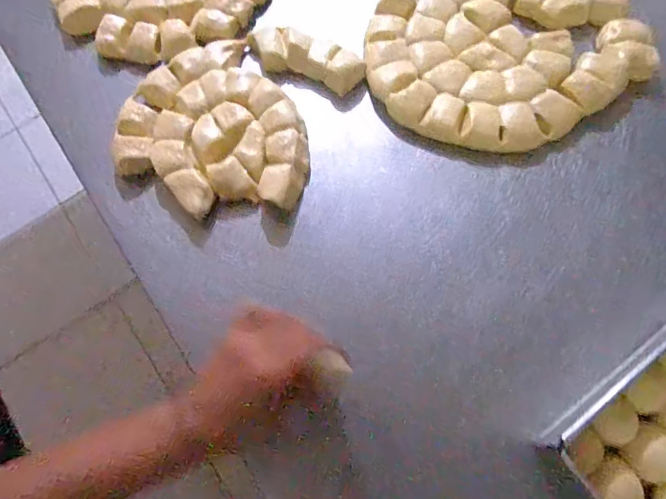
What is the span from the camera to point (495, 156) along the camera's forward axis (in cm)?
46.7

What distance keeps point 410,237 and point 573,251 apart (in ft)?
0.530

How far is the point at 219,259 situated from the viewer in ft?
1.438

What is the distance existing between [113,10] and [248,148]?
28.7cm

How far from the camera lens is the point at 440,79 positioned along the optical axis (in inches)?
19.39

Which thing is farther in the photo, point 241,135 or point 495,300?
point 241,135

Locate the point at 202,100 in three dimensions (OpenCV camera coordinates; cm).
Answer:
(-14.6, -16.6, 49.8)

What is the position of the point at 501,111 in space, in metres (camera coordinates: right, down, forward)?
(0.183, -0.150, 0.471)

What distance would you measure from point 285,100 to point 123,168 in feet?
0.624

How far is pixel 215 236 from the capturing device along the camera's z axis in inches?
17.84

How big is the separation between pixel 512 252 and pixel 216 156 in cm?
32.3

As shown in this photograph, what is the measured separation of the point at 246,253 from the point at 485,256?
0.788ft

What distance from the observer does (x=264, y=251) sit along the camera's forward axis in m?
0.444

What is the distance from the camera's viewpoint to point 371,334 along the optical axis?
0.403 meters

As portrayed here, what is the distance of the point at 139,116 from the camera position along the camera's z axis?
1.604 feet

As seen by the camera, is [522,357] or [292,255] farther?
[292,255]

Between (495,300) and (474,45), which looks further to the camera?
(474,45)

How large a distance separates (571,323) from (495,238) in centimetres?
10.6

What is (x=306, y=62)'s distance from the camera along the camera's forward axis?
20.40 inches

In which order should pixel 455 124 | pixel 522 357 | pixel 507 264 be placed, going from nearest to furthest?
pixel 522 357 < pixel 507 264 < pixel 455 124

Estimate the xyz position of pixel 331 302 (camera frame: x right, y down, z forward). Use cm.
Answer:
(-0.1, 5.0, 40.9)

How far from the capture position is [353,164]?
482mm

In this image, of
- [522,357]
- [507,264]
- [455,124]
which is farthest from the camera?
[455,124]
